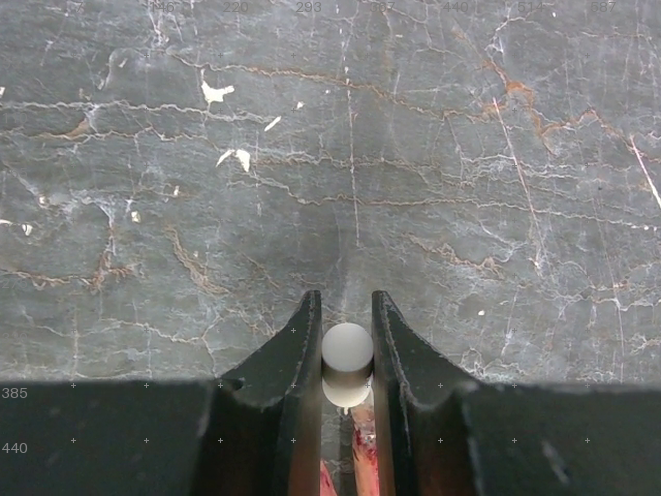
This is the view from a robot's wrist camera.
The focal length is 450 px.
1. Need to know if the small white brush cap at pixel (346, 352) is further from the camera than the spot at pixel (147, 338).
nope
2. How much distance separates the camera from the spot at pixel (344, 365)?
Approximately 11.8 centimeters.
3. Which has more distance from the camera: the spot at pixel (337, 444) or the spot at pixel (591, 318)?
the spot at pixel (591, 318)
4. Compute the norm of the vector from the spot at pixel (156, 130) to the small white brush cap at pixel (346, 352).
~10.1 centimeters
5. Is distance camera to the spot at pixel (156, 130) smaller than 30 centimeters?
yep
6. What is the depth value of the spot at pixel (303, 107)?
It's 17.2 centimeters away.
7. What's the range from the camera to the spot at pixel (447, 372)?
About 8.1 centimeters.
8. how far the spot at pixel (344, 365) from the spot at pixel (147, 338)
About 7.7 centimeters, straight-line.
